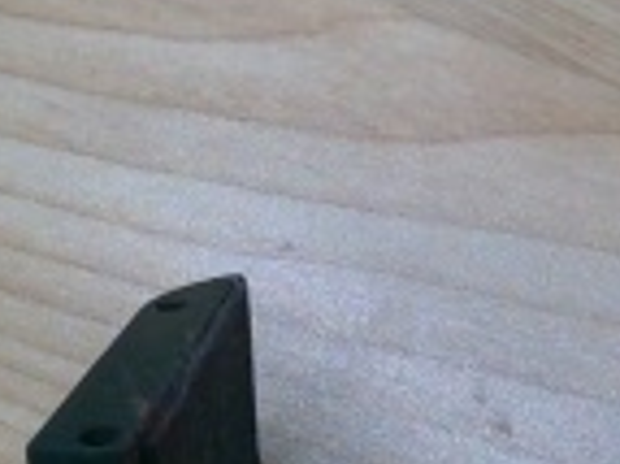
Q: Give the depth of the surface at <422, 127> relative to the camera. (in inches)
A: 5.3
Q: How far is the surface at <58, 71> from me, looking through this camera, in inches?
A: 5.8
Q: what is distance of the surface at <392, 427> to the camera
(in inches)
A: 4.4
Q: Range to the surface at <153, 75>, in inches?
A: 5.7
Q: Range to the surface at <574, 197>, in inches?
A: 4.9
